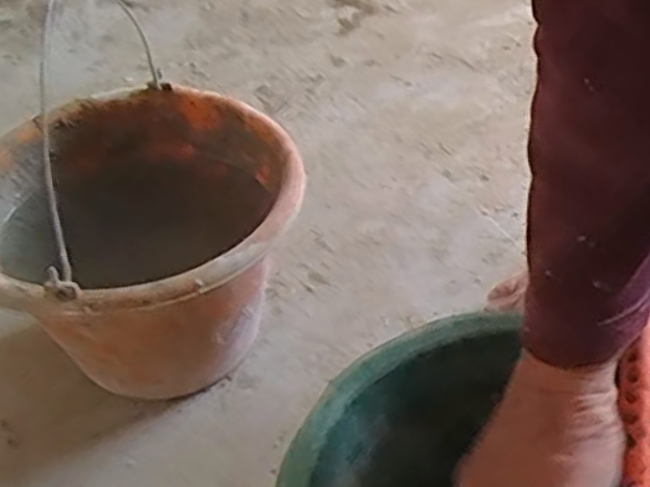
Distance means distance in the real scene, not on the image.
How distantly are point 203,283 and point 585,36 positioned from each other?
286 mm

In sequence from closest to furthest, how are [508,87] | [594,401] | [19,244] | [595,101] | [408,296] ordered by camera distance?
[595,101] → [594,401] → [19,244] → [408,296] → [508,87]

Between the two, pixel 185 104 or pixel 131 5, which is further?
pixel 131 5

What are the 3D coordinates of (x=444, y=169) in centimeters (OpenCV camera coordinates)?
(12.7, -7.8, 81.8)

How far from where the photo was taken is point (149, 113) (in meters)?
0.640

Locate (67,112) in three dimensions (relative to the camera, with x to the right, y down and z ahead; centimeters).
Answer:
(-20.4, -10.4, 61.7)

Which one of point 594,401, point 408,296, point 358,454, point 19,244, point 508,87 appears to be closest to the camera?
point 594,401

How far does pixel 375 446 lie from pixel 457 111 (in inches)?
21.01

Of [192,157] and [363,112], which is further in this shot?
[363,112]

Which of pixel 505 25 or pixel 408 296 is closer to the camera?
pixel 408 296

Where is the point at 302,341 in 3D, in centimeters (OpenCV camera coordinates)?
(-1.9, 8.3, 65.6)

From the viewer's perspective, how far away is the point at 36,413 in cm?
61.6

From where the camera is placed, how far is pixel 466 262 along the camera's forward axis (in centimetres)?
70.5

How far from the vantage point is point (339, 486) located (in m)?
0.406

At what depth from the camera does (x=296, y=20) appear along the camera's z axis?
1049 mm

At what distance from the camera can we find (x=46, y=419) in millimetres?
610

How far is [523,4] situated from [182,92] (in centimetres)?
56.6

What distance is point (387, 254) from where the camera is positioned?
2.350 feet

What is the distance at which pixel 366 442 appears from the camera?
424mm

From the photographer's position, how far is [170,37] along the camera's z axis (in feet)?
3.323

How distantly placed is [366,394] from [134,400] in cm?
26.1

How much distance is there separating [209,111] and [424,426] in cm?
31.3

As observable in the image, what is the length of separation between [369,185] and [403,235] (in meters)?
0.105
